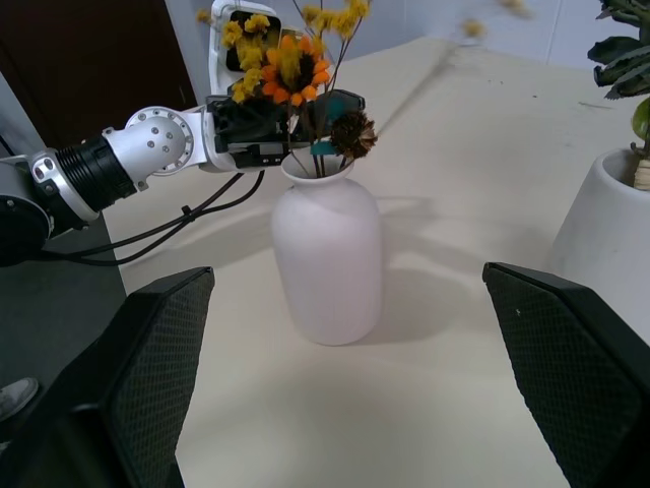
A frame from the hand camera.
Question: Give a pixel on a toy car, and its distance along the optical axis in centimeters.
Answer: not in this picture

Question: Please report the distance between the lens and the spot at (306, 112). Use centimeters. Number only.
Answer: 22

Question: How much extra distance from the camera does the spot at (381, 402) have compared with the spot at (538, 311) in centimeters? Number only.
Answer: 20

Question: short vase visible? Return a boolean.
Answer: true

